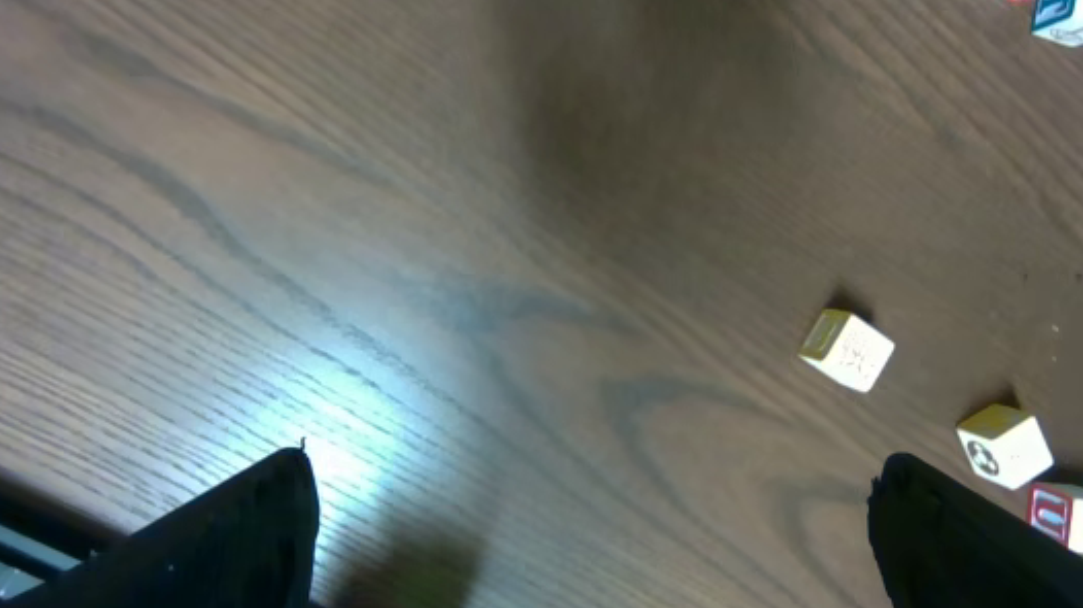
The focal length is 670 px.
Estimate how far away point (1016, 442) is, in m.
0.359
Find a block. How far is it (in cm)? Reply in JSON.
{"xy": [999, 435], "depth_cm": 35.9}
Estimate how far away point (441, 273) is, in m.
0.331
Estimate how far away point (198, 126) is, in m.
0.311
